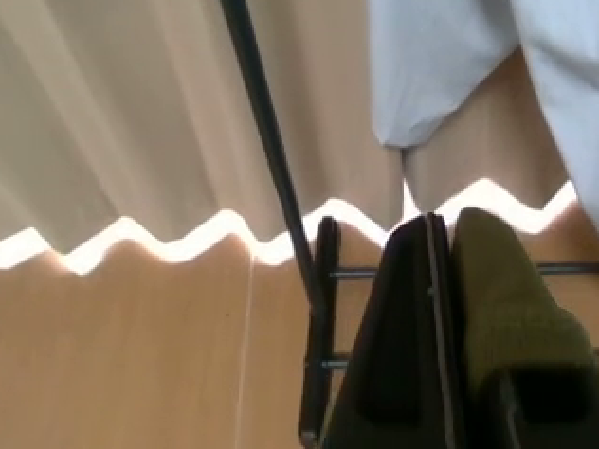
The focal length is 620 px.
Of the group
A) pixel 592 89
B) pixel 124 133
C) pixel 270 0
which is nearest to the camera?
pixel 592 89

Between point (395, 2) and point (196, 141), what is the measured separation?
1.408ft

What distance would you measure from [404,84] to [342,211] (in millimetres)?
358

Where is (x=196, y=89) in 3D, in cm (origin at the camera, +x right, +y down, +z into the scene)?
(-13.4, -18.1, 88.2)

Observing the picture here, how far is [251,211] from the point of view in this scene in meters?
1.067

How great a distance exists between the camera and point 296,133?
92.6 centimetres

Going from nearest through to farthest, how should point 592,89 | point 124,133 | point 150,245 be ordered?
point 592,89 < point 124,133 < point 150,245

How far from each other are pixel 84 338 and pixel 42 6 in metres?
0.527

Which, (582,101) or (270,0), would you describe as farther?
(270,0)

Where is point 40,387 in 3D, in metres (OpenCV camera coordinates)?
(-0.397, 0.256, 1.026)

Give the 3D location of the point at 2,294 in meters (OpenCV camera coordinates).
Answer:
(-0.502, 0.123, 1.151)

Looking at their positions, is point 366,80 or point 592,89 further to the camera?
point 366,80

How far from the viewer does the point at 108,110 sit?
35.26 inches

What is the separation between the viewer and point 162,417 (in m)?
0.954

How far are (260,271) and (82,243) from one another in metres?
0.322

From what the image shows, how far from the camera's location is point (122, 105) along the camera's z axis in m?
0.900

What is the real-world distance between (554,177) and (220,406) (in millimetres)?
640

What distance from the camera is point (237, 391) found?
95.6cm

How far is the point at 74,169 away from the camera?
1.000 metres

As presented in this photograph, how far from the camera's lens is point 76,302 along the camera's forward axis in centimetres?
111.1

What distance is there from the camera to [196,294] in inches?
42.36

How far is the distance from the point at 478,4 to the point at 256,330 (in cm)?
59.5

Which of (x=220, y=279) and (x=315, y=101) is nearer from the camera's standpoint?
(x=315, y=101)
